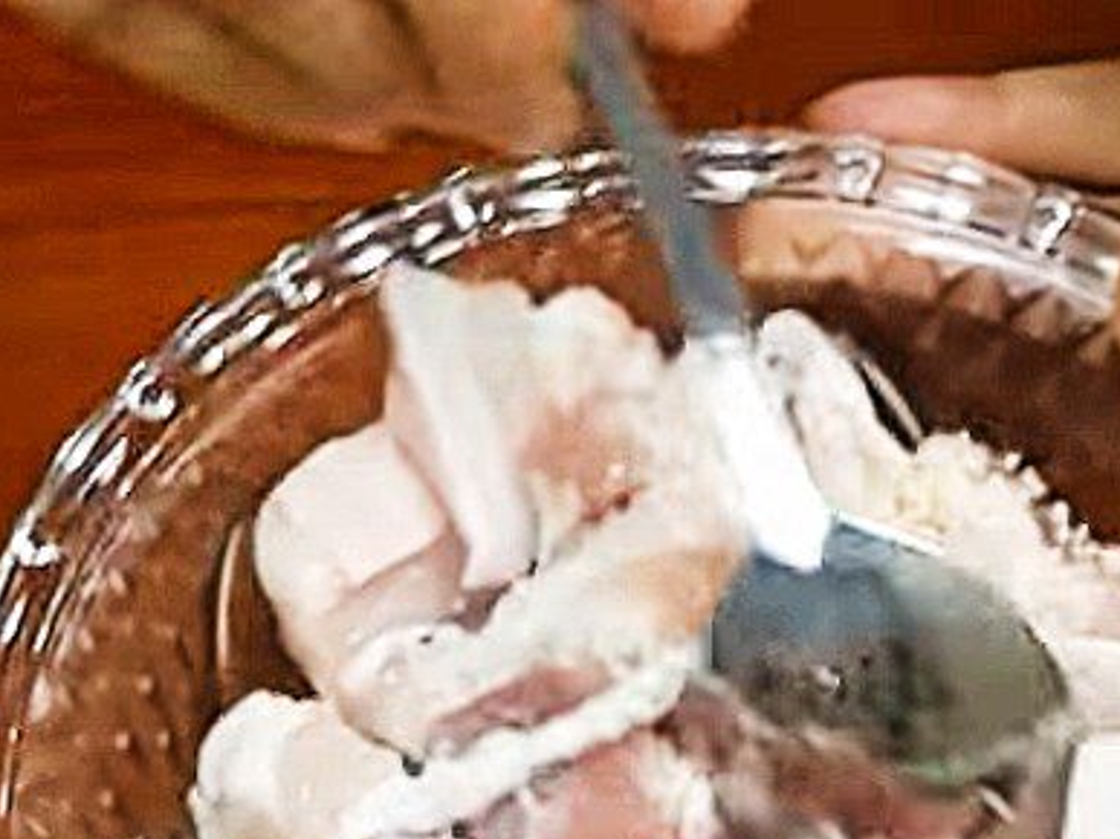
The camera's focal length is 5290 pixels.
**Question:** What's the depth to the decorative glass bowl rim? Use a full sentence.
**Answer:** From where the picture was taken, the decorative glass bowl rim is about 23.2 inches away.

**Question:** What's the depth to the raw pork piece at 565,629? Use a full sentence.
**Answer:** From where the picture was taken, the raw pork piece at 565,629 is about 22.6 inches away.

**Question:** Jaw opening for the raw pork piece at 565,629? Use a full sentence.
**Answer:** The true width of the raw pork piece at 565,629 is 0.8 inches.

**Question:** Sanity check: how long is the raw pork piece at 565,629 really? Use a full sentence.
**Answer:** The object referred to as the raw pork piece at 565,629 is roughly 1.8 inches long.

